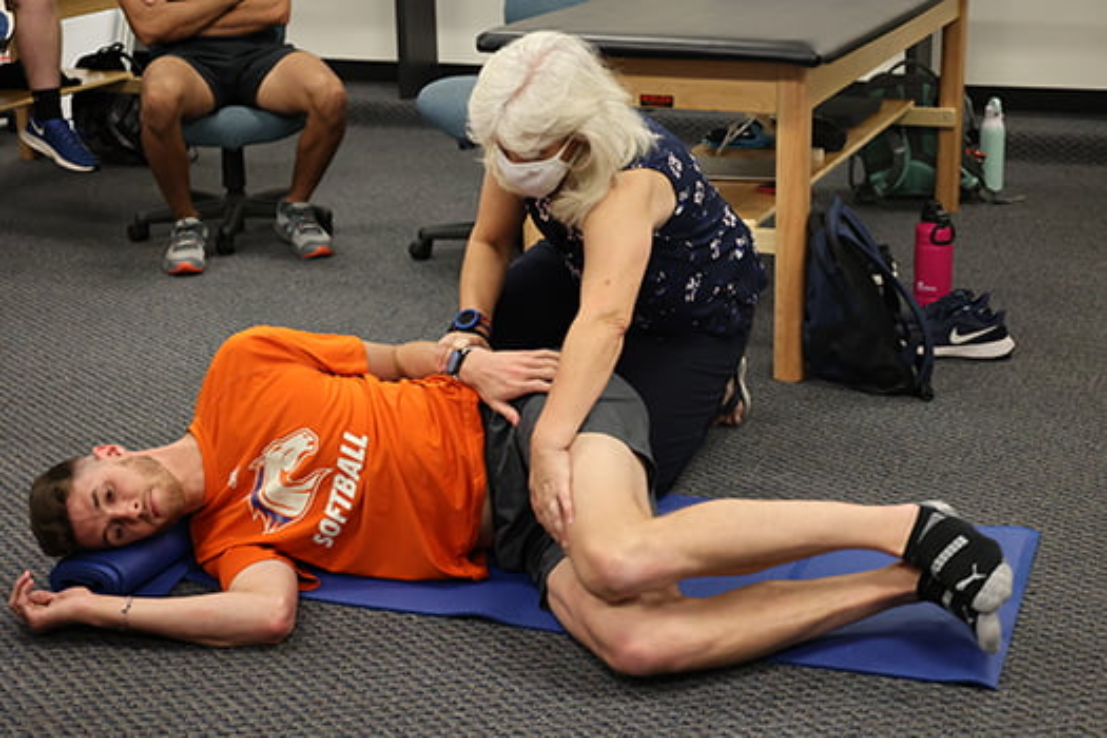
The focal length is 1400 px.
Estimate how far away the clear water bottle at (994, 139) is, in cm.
425.8
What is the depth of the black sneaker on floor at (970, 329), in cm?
305.1
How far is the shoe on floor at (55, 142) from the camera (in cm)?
423.0
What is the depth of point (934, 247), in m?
3.260
